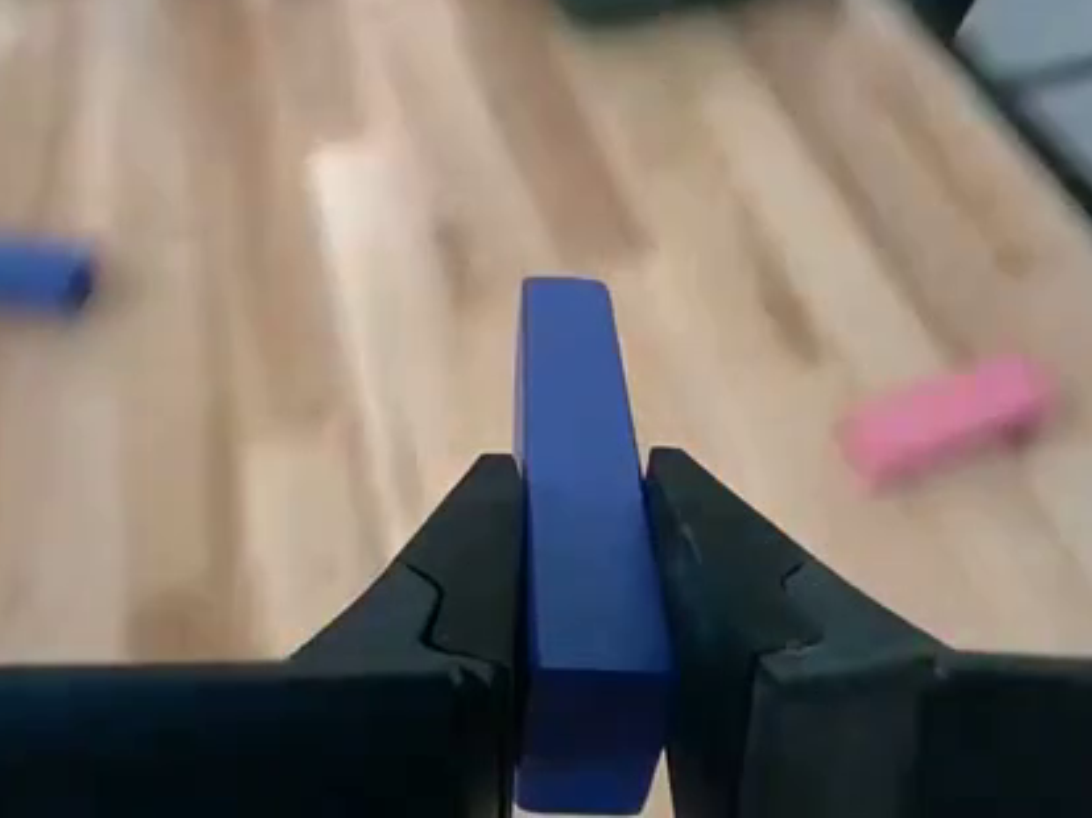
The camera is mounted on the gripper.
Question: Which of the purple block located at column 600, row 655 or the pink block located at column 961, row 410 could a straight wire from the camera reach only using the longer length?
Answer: The pink block

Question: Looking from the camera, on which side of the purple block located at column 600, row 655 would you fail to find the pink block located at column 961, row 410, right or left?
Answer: Left

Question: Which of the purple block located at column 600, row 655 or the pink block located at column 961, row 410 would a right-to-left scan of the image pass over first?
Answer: The pink block

